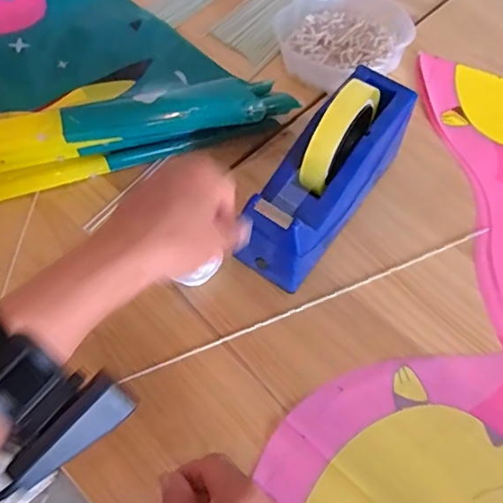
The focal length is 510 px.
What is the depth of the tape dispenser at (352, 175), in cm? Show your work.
Endpoints: (396, 81), (254, 271)
True span ≈ 20.8 cm
Apparent span = sqrt((396 - 254)^2 + (271 - 81)^2) = 237 px
Depth = focal length * true span / apparent span = 510 * 20.8 / 237 = 44.8 cm
